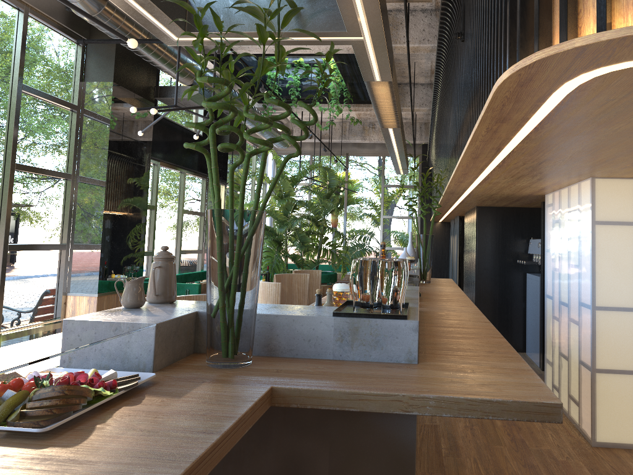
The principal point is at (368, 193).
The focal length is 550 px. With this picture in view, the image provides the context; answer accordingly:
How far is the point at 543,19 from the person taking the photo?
1.69 metres

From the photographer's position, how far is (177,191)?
9326 millimetres

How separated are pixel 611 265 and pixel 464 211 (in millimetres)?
5137

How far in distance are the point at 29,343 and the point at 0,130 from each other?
498cm

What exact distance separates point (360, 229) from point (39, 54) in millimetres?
9435

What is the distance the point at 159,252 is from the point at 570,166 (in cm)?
270

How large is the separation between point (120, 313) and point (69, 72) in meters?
5.52

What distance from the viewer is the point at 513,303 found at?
304 inches

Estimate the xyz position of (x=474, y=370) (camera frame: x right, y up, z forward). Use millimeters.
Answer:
(362, -603, 1876)

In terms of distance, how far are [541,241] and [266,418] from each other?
5367mm

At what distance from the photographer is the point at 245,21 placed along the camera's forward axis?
7.37 feet

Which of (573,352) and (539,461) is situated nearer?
(539,461)

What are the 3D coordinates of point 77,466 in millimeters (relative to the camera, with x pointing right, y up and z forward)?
(-534, -501, 1007)

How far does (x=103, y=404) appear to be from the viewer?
1375 mm

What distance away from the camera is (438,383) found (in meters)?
1.68

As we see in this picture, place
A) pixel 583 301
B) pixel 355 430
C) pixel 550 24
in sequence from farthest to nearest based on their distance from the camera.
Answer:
pixel 583 301, pixel 355 430, pixel 550 24

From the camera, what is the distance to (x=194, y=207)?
32.9 ft

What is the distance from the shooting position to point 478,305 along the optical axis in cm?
775

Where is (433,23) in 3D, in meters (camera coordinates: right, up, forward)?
(0.81, 2.16, 6.98)

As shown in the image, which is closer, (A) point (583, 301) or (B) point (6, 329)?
(A) point (583, 301)

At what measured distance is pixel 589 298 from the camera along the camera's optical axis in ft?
13.9

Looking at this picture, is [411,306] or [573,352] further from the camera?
[573,352]

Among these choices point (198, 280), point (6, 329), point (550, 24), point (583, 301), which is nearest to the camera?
point (550, 24)
